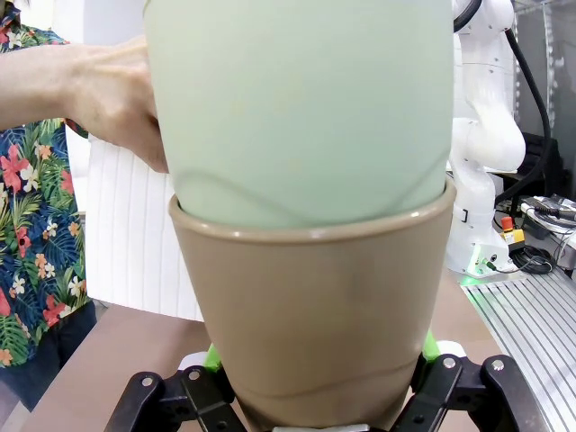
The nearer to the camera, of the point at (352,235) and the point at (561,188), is the point at (352,235).
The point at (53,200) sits 52 cm from the camera.
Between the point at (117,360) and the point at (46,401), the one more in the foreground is the point at (46,401).
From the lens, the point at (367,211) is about 6 cm away.
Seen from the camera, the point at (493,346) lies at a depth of 37 cm.
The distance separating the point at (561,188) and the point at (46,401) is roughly 372 cm.
